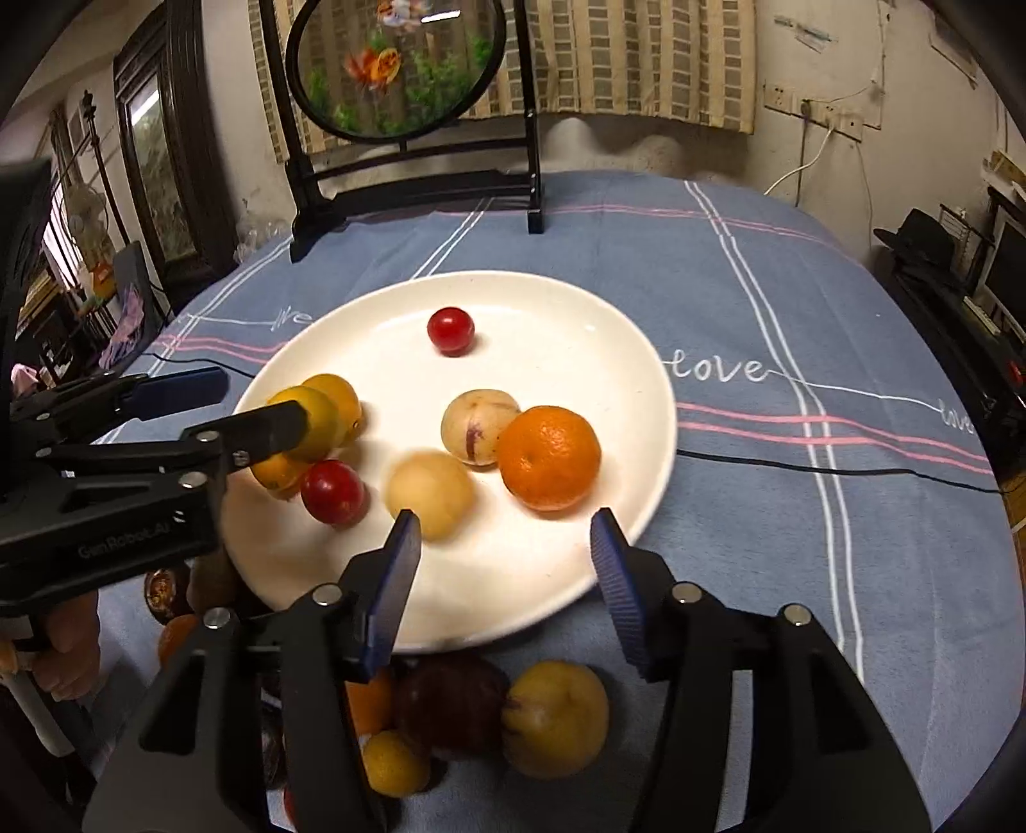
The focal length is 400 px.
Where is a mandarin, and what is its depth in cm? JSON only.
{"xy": [550, 452], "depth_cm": 15.3}
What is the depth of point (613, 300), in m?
0.295
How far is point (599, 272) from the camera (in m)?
0.330
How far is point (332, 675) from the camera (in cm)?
5.3
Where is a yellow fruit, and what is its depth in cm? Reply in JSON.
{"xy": [322, 418], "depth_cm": 17.7}
